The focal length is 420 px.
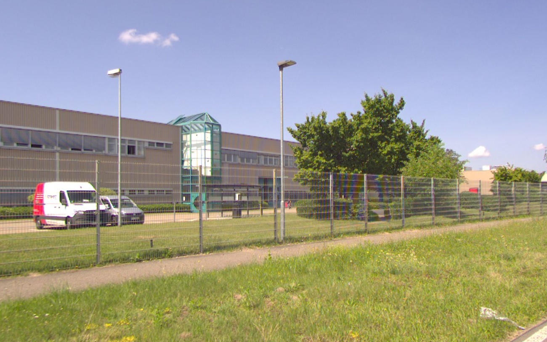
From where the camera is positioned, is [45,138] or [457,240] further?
[45,138]

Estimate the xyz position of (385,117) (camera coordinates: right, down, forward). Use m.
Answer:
(7.24, -3.34, 27.90)

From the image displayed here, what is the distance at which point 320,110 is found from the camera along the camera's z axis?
31.4 meters

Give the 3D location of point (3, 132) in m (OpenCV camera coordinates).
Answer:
(-23.91, -3.28, 35.57)

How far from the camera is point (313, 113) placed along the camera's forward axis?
102 ft

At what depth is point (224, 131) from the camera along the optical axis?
5616 cm

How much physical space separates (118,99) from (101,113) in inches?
951

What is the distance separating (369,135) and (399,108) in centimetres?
376

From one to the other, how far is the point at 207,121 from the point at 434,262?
142ft

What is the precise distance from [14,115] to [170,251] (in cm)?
3492

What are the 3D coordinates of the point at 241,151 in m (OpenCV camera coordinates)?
(-4.60, -2.61, 58.56)

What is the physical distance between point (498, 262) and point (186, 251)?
6738mm

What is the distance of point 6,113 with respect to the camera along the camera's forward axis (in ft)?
118

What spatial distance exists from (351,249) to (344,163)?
62.5ft

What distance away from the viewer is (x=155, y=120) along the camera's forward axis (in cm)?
4786

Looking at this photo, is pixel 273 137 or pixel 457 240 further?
pixel 273 137

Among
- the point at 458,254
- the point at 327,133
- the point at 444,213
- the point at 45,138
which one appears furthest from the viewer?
the point at 45,138

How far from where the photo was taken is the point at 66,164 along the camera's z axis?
130 ft

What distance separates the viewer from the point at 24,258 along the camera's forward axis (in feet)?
25.8

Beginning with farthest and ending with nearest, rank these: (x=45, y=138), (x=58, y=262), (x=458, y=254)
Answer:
(x=45, y=138) > (x=458, y=254) > (x=58, y=262)

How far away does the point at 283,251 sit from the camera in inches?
398

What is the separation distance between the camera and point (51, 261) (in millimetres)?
7851

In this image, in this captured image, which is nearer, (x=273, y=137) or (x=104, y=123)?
(x=104, y=123)
